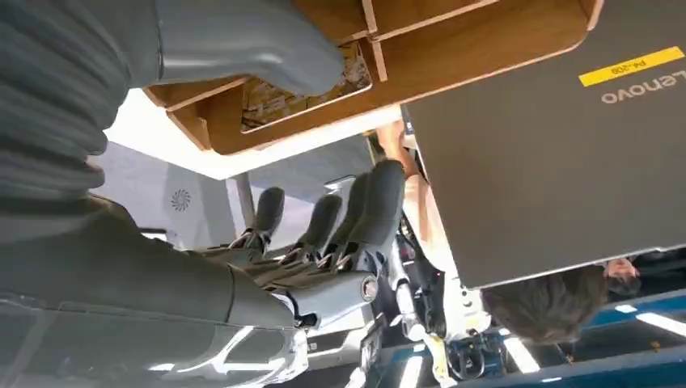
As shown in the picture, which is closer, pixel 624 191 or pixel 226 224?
pixel 624 191

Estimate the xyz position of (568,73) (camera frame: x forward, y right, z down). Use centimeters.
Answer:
(30.3, 19.7, -10.8)

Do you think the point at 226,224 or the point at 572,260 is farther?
the point at 226,224

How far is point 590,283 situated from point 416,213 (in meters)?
0.459

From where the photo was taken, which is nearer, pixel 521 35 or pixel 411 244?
pixel 521 35

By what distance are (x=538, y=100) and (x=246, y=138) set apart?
0.837 ft

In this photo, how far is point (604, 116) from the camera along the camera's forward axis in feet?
0.918

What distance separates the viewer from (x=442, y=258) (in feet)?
3.011

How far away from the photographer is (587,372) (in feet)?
11.038

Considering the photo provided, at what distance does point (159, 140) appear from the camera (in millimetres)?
412

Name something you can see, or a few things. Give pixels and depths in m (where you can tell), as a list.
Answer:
- box (453, 56): 0.177 m
- patterned card (279, 106)

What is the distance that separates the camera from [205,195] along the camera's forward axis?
1.465m

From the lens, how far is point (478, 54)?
174 millimetres

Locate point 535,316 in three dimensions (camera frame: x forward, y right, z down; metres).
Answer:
(0.595, 0.328, 0.205)

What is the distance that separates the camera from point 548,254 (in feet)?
0.832

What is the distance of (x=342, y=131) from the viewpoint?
1.777 ft

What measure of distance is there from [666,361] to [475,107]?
14.344 feet

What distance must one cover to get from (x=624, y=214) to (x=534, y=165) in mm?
69
